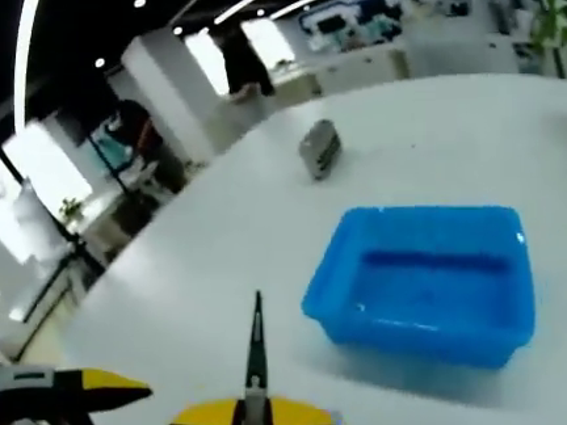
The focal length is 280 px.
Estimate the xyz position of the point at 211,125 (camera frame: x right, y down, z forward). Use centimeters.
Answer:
(-98.7, -128.7, 379.3)

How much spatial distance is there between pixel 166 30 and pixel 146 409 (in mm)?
4361

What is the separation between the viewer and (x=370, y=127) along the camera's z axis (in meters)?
0.576

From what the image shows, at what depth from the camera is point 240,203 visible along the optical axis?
53.9 cm

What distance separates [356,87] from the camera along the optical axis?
2388 mm

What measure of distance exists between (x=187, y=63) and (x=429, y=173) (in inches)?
159.12

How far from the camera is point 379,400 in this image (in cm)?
15.9

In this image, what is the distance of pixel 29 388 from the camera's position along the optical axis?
0.092 metres

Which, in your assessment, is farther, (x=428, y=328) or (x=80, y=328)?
(x=80, y=328)

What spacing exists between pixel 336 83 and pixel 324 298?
2.663m

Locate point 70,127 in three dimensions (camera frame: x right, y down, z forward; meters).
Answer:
(-1.415, -0.665, 1.442)

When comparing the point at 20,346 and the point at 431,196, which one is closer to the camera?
the point at 431,196

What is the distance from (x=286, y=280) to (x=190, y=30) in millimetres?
5243

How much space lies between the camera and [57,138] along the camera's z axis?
3055 millimetres

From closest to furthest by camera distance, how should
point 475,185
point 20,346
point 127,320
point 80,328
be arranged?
1. point 475,185
2. point 127,320
3. point 80,328
4. point 20,346

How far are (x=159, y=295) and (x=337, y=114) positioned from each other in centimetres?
65.5

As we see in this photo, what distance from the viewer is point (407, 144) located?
44.7 centimetres

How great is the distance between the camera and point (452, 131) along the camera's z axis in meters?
0.427

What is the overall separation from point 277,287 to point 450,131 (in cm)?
41.2

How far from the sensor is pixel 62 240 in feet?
1.855

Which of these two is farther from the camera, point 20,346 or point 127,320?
point 20,346

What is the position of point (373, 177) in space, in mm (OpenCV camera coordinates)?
(137, -56, 408)

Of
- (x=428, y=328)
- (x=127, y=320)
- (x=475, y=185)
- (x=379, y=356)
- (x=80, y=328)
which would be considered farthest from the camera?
(x=80, y=328)
